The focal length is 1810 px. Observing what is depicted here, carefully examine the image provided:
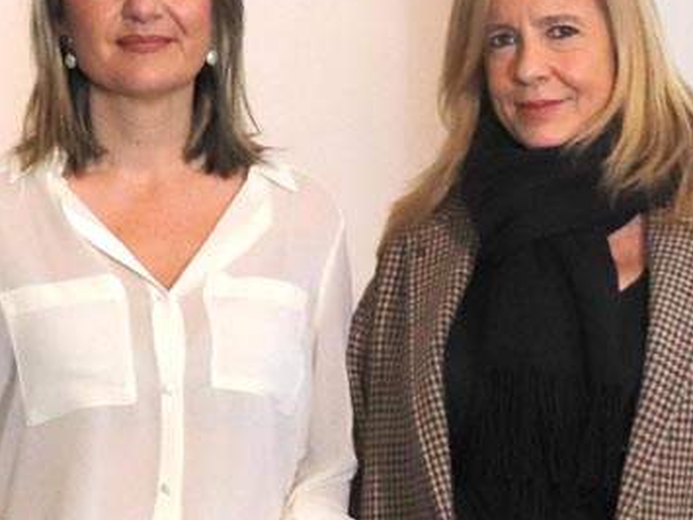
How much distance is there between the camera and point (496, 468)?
218 centimetres

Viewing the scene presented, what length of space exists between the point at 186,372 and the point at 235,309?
0.10 meters

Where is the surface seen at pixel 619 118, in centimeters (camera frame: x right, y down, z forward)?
(33, -17, 227)

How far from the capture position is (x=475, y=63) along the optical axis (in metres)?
2.34

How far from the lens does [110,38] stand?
6.89 ft

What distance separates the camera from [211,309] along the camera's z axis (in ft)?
6.86

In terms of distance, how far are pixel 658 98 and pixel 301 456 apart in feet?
2.01

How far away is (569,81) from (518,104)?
7cm

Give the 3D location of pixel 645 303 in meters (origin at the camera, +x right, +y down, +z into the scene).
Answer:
(0.35, 0.05, 2.22)

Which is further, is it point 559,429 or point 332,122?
point 332,122

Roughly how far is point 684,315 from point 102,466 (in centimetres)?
70

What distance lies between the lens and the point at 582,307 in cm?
220

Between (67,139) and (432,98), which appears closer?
(67,139)

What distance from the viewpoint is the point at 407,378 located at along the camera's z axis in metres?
2.26

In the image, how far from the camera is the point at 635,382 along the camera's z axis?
2.17 metres

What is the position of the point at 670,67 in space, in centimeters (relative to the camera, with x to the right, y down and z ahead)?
(39, -23, 230)

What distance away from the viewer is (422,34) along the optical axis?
5349 mm

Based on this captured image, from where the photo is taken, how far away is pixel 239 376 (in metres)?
2.09

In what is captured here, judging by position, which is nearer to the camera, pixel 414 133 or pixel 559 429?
pixel 559 429

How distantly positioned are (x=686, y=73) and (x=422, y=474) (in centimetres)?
344

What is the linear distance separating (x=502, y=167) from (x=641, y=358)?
30 cm
